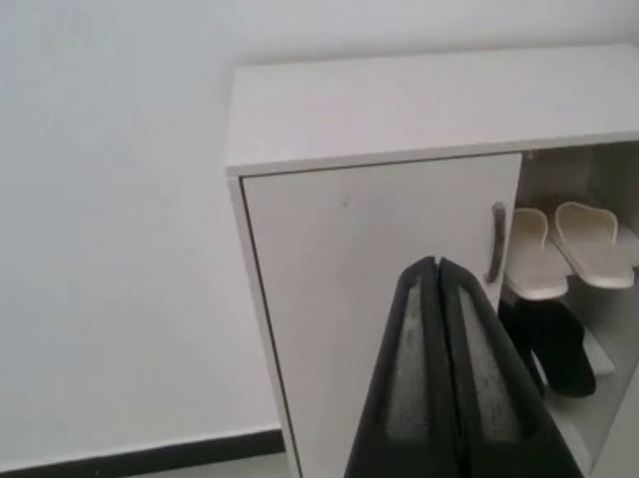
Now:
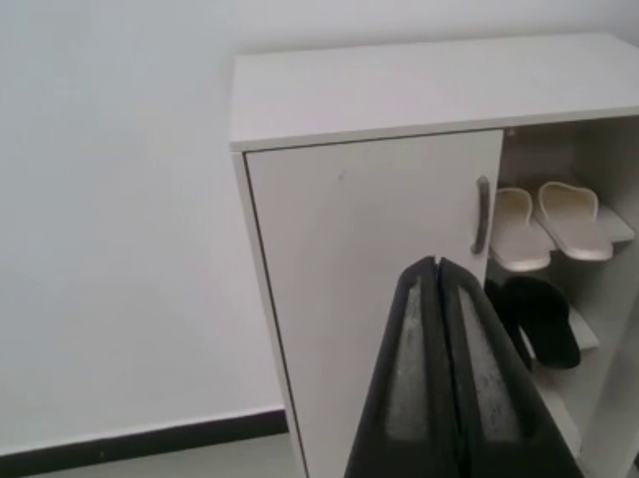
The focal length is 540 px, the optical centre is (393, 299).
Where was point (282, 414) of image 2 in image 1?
[279, 434]
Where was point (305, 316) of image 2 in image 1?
[306, 347]
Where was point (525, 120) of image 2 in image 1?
[545, 143]
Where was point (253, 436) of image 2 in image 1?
[250, 455]
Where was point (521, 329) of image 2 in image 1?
[533, 353]
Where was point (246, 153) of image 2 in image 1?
[243, 177]
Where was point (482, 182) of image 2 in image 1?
[497, 208]
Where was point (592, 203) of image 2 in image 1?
[611, 225]
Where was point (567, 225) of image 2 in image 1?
[585, 247]
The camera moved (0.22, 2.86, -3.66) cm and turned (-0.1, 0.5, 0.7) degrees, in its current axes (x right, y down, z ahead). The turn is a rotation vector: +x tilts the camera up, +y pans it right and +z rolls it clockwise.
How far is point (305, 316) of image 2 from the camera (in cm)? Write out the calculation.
Same point in image 1: (306, 347)
Lens distortion: small
Without the rotation = (306, 347) rotated by (0.1, -0.5, -0.7) degrees = (302, 347)
Parallax in y = 347 - 316 = 31 px
Pixels from centre = 347 - 299 = 48 px
Depth = (focal length * move down - pixels from centre * move ahead) / parallax = (540 * 2.86 - 48 * (-3.66)) / 31 = (1544.4 - (-175.68)) / 31 = 1720.08 / 31 = 55.5 cm
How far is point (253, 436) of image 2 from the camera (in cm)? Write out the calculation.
Same point in image 1: (250, 455)
Lens distortion: small
Without the rotation = (250, 455) rotated by (0.1, -0.5, -0.7) degrees = (247, 456)
Parallax in y = 456 - 436 = 20 px
Pixels from centre = 456 - 299 = 157 px
Depth = (focal length * move down - pixels from centre * move ahead) / parallax = (540 * 2.86 - 157 * (-3.66)) / 20 = (1544.4 - (-574.62)) / 20 = 2119.02 / 20 = 106.0 cm
